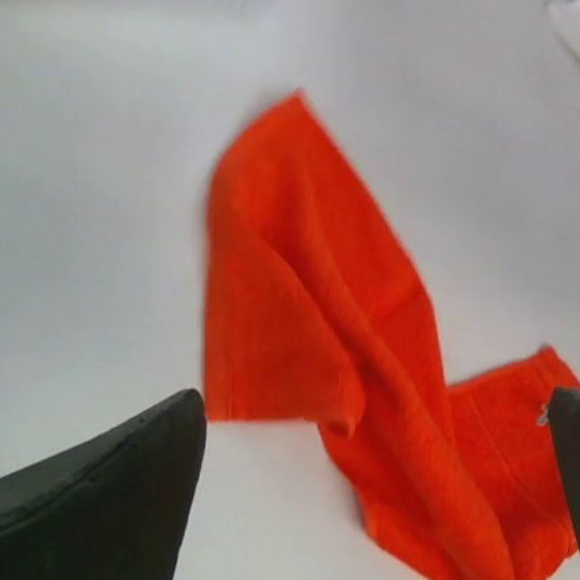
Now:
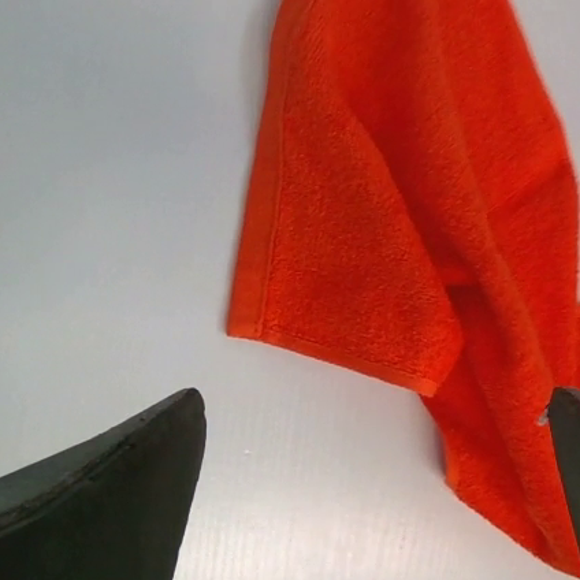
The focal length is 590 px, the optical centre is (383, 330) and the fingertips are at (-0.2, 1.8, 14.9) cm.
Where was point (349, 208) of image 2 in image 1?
[276, 312]
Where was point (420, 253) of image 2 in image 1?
[327, 338]
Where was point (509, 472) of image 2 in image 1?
[418, 515]
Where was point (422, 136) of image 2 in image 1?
[314, 262]
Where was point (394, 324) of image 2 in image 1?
[320, 388]
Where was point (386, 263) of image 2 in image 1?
[307, 347]
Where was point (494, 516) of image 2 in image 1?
[409, 558]
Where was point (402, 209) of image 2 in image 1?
[311, 310]
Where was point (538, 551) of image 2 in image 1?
out of view
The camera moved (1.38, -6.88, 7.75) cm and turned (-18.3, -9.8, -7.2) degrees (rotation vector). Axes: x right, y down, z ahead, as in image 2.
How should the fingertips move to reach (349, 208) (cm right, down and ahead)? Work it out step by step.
Same point in image 1: (276, 312)
Lens distortion: small
With the camera's turn undone = (276, 312) rotated by (18.3, 9.8, 7.2) degrees = (391, 109)
Disparity in y = 109 - 208 = -99 px
Pixels from centre = 109 - 330 = -221 px
Depth = (focal length × move down - pixels from centre × move ahead) / disparity = (590 × (-6.88) - (-221) × 7.75) / (-99) = (-4059.2 - (-1712.75)) / (-99) = -2346.45 / (-99) = 23.7 cm
Right of the camera = (x - centre x) × depth / focal length = (349 - 383) × 23.7 / 590 = -1.4 cm
Down from the camera = (y - centre y) × depth / focal length = (208 - 330) × 23.7 / 590 = -4.9 cm
From the fingertips = (right, down, depth) - fingertips = (-1.4, -4.9, 23.7) - (-0.2, 1.8, 14.9) = (-1.2, -6.7, 8.8) cm
Would closing now pinch that exact spot? no
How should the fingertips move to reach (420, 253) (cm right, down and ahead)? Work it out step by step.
Same point in image 1: (327, 338)
Lens distortion: small
With the camera's turn undone = (327, 338) rotated by (18.3, 9.8, 7.2) degrees = (440, 143)
Disparity in y = 143 - 253 = -110 px
Pixels from centre = 143 - 330 = -187 px
Depth = (focal length × move down - pixels from centre × move ahead) / disparity = (590 × (-6.88) - (-187) × 7.75) / (-110) = (-4059.2 - (-1449.25)) / (-110) = -2609.95 / (-110) = 23.7 cm
Right of the camera = (x - centre x) × depth / focal length = (420 - 383) × 23.7 / 590 = 1.5 cm
Down from the camera = (y - centre y) × depth / focal length = (253 - 330) × 23.7 / 590 = -3.1 cm
From the fingertips = (right, down, depth) - fingertips = (1.5, -3.1, 23.7) - (-0.2, 1.8, 14.9) = (1.7, -4.9, 8.8) cm
Would closing now pinch that exact spot? no
